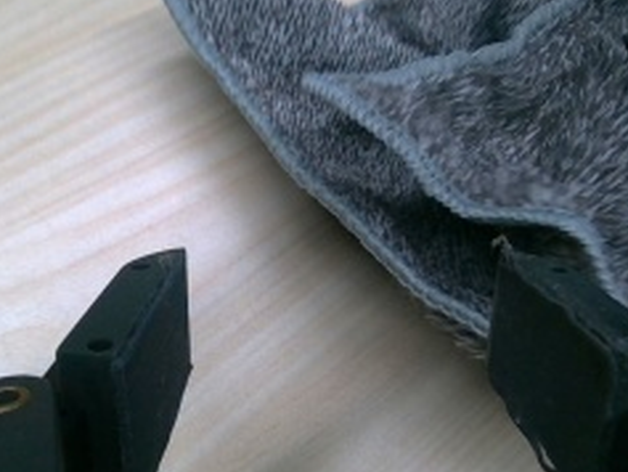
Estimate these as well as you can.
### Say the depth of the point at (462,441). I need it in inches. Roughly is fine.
Approximately 6 inches

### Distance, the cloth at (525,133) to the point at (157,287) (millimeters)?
Approximately 123 millimeters

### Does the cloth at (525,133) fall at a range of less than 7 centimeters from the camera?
No

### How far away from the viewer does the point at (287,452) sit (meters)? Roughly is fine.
Approximately 0.14 meters

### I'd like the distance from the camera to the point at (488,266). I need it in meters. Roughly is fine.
Approximately 0.15 meters

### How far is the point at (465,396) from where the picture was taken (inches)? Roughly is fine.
Approximately 6 inches

